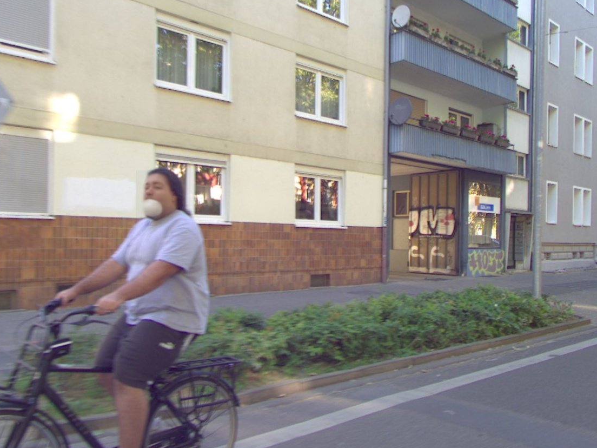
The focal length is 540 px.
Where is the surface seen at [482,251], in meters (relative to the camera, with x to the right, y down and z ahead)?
(6.91, 1.01, 20.39)

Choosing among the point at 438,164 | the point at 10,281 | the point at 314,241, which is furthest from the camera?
the point at 438,164

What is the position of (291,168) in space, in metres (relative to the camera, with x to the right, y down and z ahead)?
(-0.18, -1.37, 13.83)

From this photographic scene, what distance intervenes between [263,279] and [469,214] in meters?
9.73

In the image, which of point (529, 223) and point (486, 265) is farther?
point (529, 223)

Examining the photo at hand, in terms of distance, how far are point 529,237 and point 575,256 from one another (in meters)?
4.69

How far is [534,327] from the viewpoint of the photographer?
9.42 meters

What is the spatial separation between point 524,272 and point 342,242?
959 cm

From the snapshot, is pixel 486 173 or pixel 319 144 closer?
pixel 319 144

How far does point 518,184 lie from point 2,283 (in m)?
19.5

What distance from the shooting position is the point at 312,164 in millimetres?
14400

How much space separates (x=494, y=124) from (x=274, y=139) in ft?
38.2

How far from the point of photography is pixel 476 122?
21.8m

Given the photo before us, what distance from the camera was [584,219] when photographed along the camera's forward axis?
87.4 ft

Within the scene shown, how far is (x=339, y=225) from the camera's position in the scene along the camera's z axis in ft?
49.0

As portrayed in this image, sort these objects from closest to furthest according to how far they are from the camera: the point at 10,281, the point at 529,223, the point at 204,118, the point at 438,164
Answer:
the point at 10,281
the point at 204,118
the point at 438,164
the point at 529,223

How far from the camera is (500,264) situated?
21222mm

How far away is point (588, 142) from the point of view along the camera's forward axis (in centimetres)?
2766

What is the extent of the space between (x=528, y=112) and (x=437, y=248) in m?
7.45

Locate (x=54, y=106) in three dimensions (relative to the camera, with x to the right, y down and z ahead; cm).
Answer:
(-450, -208, 979)

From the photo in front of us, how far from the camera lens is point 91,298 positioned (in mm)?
3028

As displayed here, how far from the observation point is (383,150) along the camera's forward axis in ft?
53.6

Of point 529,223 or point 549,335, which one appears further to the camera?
point 529,223
